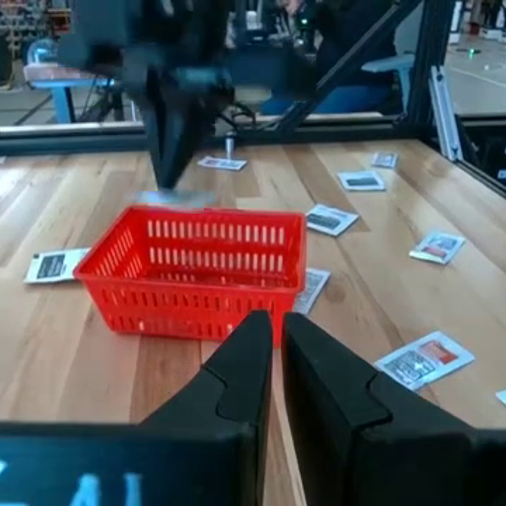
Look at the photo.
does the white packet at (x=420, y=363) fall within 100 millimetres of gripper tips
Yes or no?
no

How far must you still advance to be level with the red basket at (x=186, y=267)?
11.3 inches

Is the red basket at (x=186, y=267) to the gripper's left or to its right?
left

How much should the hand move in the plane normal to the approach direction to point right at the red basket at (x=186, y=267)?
2.4 inches to the left, 3.7 inches down

